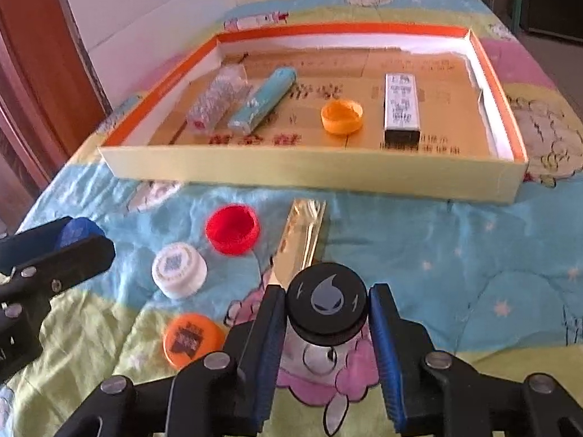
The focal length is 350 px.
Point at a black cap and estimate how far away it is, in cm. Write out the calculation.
Position in the image: (325, 298)
Edges: (327, 262), (327, 346)
Apparent span = 346 - 262 = 84 px
Physical span ~ 3.0 cm
Distance = focal length * physical span / apparent span = 350 * 3.0 / 84 = 12.5 cm
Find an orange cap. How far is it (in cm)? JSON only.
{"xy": [192, 336], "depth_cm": 14.2}
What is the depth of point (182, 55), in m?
0.437
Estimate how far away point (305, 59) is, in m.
0.350
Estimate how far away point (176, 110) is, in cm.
30.3
